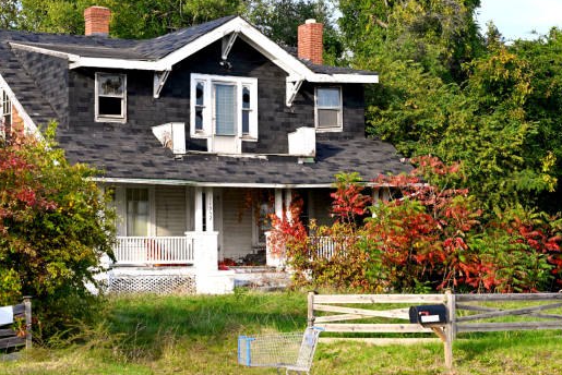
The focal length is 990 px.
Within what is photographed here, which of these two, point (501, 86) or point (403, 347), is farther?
point (501, 86)

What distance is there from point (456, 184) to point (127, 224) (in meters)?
10.1

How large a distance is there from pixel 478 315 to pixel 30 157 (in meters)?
8.31

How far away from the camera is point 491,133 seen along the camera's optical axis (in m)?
30.9

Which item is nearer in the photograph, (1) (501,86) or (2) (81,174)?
(2) (81,174)

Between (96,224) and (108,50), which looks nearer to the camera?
(96,224)

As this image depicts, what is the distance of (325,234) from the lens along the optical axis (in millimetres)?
27533

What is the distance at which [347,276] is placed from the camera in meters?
25.6

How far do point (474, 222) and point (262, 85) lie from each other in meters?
8.55

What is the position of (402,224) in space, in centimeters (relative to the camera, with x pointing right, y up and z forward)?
(315, -95, 2585)

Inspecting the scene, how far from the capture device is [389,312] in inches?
675

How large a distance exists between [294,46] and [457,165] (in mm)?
26845

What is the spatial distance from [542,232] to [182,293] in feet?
38.0

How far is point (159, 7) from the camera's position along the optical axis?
50552 millimetres

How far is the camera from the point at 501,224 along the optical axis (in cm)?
2835

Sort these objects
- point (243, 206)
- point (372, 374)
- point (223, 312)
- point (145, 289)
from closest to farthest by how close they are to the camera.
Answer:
point (372, 374) → point (223, 312) → point (145, 289) → point (243, 206)

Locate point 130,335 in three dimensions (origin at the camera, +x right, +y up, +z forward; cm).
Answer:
(-278, -273, 1835)

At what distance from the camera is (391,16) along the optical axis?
45.0 metres

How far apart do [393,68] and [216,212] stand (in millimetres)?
9132

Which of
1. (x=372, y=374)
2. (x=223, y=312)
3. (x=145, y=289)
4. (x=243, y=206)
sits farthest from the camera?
(x=243, y=206)

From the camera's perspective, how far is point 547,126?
107ft

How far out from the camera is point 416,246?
25850mm

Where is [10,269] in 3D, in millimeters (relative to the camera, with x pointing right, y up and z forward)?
(-4403, -1340, 16180)
